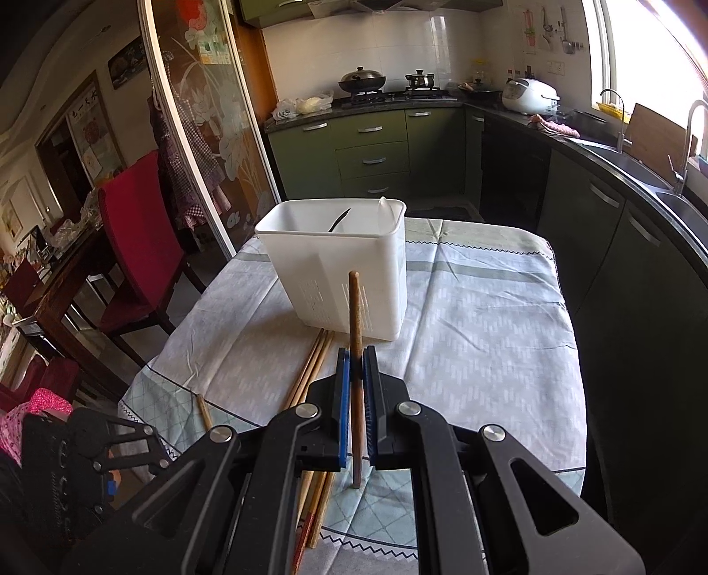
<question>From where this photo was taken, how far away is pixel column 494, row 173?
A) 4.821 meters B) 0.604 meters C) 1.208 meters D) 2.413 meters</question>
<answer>C</answer>
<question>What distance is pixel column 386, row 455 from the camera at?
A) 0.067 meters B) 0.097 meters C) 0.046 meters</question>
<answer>A</answer>
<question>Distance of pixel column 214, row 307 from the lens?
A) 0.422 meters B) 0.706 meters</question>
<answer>A</answer>
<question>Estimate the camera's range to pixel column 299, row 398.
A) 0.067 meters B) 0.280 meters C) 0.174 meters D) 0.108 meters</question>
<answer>B</answer>
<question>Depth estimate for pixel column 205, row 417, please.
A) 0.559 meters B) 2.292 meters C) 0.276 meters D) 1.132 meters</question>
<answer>C</answer>
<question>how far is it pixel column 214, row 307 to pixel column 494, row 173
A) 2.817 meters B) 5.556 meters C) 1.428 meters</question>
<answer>C</answer>
